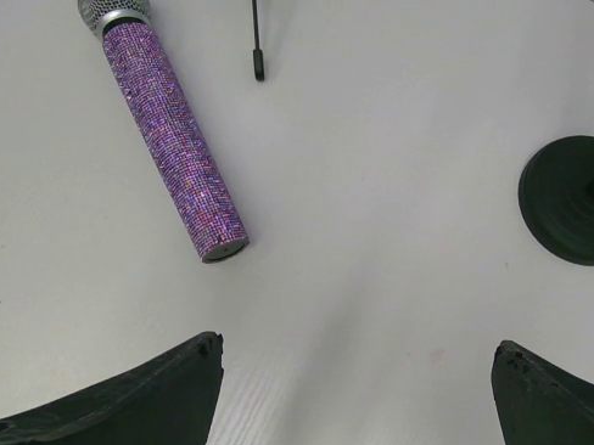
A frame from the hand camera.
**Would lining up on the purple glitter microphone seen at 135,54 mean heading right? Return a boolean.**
False

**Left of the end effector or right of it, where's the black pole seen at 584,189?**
right

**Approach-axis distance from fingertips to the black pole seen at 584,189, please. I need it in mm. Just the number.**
220

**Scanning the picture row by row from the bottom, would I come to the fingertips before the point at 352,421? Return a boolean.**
False

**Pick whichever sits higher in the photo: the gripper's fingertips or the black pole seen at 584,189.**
The black pole seen at 584,189

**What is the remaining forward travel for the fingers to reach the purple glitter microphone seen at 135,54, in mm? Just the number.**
262

